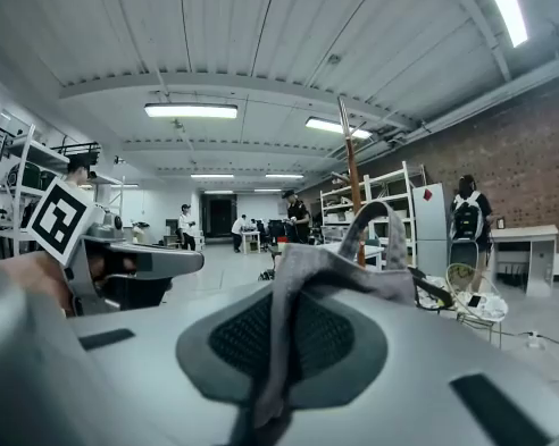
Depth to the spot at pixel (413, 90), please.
Depth: 153.9 cm.
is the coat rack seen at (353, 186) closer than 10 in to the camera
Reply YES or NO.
NO
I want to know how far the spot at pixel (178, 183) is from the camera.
Its depth is about 479.7 cm.
